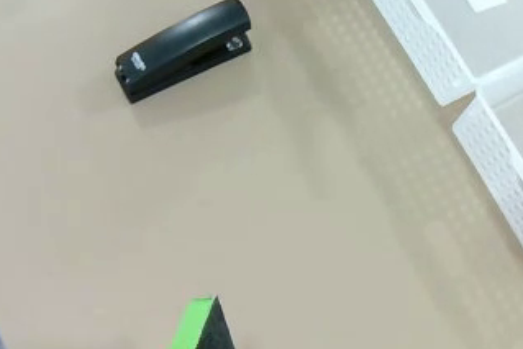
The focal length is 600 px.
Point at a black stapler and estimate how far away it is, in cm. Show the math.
Pixel: (210, 38)
Edges: (119, 79), (249, 20)
Size in the image = sqrt((249 - 119)^2 + (79 - 20)^2) = 143 px
True size: about 11.6 cm
Depth = focal length * true size / size in the image = 600 * 11.6 / 143 = 48.7 cm
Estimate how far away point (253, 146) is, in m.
0.495
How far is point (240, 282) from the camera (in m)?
0.448
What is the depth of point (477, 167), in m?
0.545
